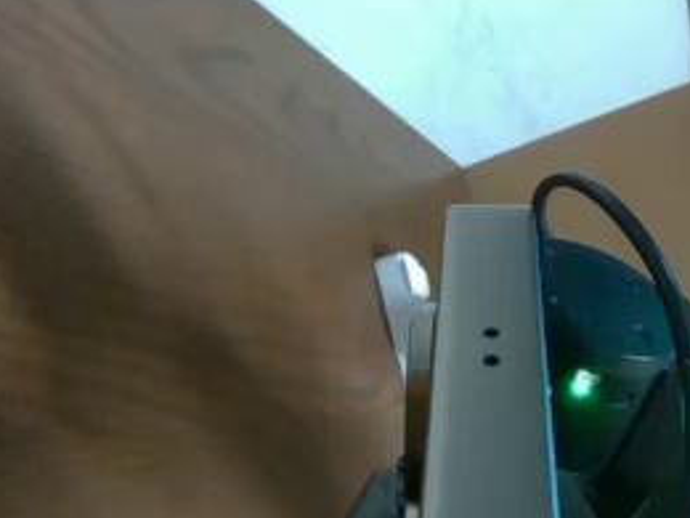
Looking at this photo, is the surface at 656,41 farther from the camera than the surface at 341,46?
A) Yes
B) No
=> A) Yes
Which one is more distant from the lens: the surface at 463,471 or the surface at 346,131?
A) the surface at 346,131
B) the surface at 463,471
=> A) the surface at 346,131
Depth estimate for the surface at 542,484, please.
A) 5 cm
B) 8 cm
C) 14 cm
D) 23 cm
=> B) 8 cm
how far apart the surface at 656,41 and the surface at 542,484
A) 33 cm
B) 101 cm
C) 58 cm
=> B) 101 cm
